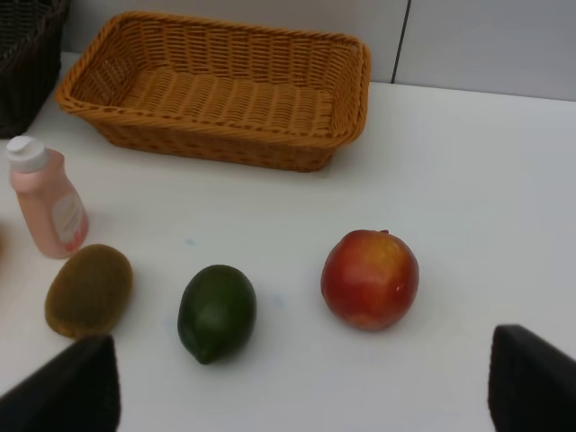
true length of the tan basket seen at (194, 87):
29.9 centimeters
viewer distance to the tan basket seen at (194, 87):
64.7 centimeters
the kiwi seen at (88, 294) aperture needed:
5.6 centimeters
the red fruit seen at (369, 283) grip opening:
7.1 centimeters
